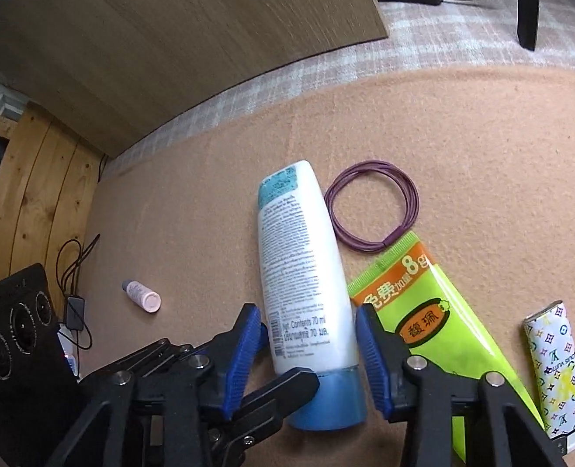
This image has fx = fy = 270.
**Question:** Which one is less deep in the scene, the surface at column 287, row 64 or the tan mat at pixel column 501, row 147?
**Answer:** the tan mat at pixel column 501, row 147

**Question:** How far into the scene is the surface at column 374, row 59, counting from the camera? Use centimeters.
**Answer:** 16.4 centimetres

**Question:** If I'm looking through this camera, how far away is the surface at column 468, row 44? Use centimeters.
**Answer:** 12.1 centimetres

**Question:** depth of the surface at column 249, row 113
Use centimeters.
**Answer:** 22.0 centimetres

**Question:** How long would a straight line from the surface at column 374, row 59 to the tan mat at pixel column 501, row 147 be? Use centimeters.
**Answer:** 11.6 centimetres

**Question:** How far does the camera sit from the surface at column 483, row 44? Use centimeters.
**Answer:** 11.4 centimetres

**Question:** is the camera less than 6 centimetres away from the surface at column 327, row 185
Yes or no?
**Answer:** no

